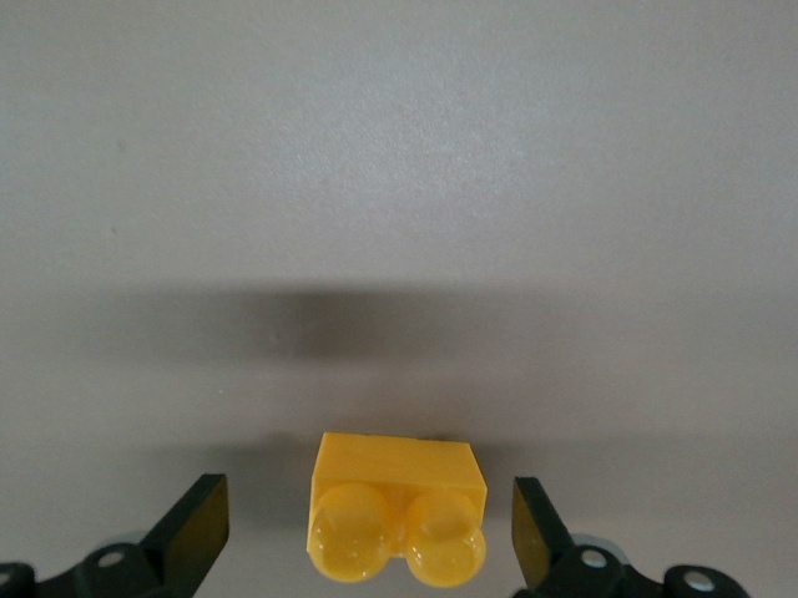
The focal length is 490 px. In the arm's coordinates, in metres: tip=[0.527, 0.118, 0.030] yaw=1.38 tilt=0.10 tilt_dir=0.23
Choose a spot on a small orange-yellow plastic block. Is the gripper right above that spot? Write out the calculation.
Small orange-yellow plastic block: pixel (389, 495)
Where the gripper would land: (372, 481)
Gap right in the image: about 0.006 m
Gap up in the image: about -0.005 m
Image right, in the arm's axes = (cos(yaw), sin(yaw)) = (cos(1.38), sin(1.38)) = (0.190, 0.982)
Image up, in the arm's axes = (-sin(yaw), cos(yaw)) = (-0.982, 0.190)
Move = gap right * image right + gap up * image up = 0.006 * (0.190, 0.982) + (-0.005) * (-0.982, 0.190) = (0.006, 0.005) m
Target = tip + move = (0.527, 0.118) + (0.006, 0.005) = (0.533, 0.123) m
Length of the move = sqrt(0.006^2 + 0.005^2) = 0.008 m
Lined up (within 0.02 m)? 0.008 < 0.02, so yes
